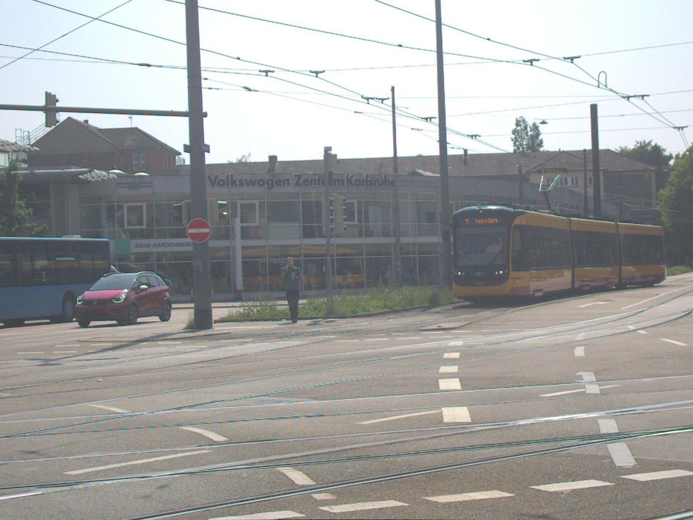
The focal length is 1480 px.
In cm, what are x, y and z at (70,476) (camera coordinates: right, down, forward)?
(-197, 154, 1060)

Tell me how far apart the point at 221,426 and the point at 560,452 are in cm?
378

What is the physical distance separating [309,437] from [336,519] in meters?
4.18

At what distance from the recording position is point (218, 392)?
17754 millimetres

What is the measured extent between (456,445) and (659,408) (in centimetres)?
335

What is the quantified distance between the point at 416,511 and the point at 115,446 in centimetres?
435

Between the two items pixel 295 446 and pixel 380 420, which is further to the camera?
pixel 380 420

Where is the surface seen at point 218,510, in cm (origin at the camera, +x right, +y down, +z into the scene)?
(-78, 152, 911)

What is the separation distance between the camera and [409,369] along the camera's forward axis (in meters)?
20.9

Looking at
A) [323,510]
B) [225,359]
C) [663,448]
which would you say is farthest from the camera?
[225,359]

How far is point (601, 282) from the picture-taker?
65.1m

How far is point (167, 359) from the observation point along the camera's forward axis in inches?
982

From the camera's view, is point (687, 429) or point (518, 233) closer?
point (687, 429)

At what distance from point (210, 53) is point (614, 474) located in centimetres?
2813

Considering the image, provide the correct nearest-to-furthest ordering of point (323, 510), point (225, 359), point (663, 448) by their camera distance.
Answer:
point (323, 510) < point (663, 448) < point (225, 359)

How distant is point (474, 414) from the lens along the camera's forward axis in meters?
14.2

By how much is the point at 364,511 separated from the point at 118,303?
115 ft

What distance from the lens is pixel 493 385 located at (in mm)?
17302

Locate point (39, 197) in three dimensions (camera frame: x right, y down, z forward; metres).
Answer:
(-13.19, -2.68, 63.66)

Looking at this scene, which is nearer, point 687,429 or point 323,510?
point 323,510

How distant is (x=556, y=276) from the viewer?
54.3 meters

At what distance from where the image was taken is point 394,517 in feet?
28.0

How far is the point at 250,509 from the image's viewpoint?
9.10 m
